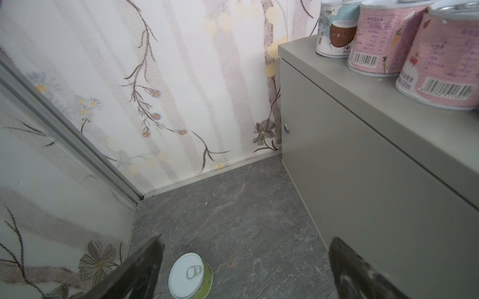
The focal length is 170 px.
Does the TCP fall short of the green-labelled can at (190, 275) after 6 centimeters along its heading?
yes
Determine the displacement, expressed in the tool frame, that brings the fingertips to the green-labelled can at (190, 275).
Move the gripper 11.1 centimeters left, 28.9 centimeters down and 13.7 centimeters forward.
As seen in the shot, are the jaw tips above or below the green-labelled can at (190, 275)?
The jaw tips appear above the green-labelled can at (190, 275) in the shot.
